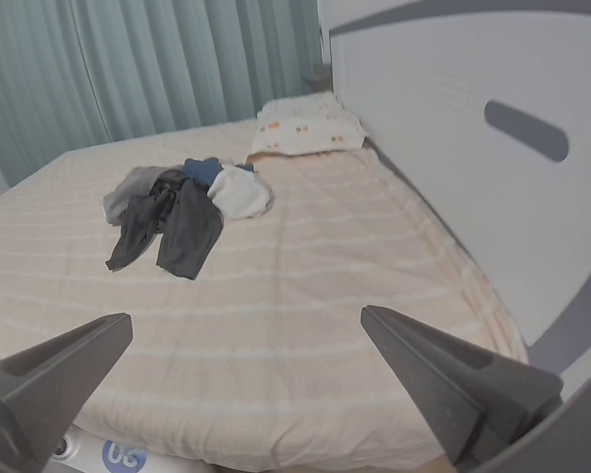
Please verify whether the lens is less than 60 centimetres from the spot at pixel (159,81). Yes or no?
no
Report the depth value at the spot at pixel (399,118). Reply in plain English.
62.3 centimetres.
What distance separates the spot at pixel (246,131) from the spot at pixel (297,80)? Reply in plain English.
Around 74.9 centimetres.
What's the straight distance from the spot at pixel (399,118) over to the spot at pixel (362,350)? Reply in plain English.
Just about 56.6 centimetres.
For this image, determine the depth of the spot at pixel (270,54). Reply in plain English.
140.4 centimetres.
